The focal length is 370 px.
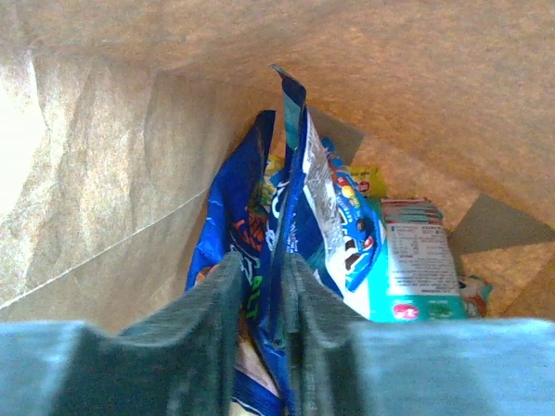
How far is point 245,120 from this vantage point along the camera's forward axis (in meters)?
0.244

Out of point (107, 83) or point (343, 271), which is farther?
point (343, 271)

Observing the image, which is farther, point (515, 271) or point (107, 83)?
point (515, 271)

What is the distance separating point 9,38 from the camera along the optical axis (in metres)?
0.077

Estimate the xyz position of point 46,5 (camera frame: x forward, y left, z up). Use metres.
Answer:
(0.076, 0.048, 0.042)

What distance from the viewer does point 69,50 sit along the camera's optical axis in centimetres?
9.1

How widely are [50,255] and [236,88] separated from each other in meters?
0.139

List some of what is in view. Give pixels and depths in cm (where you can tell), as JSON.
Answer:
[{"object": "teal packet", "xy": [417, 269], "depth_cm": 28.2}, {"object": "dark blue snack packet", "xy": [268, 279]}, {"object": "bag", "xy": [100, 174], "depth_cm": 11.7}]

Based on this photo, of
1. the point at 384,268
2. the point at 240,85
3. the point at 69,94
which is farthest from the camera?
the point at 384,268

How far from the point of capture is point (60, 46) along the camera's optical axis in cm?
8.9

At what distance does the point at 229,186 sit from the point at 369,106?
0.347 feet

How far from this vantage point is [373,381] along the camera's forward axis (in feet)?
0.101

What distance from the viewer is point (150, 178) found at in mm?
148

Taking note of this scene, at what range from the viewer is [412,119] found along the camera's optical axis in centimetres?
22.4

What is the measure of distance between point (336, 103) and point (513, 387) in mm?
260

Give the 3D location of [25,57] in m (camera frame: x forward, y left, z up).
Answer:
(0.082, 0.057, 0.034)

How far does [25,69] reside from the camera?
0.271ft

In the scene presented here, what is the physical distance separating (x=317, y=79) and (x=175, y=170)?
103 mm
